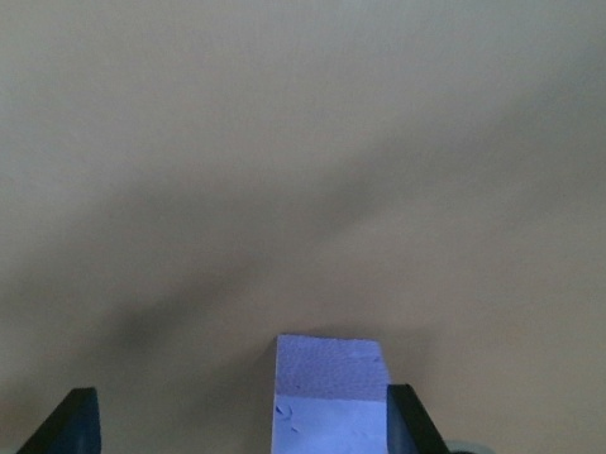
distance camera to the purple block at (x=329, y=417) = 23 centimeters.
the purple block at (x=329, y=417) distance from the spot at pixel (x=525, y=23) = 22 centimeters.
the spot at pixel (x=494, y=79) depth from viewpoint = 25 centimeters.
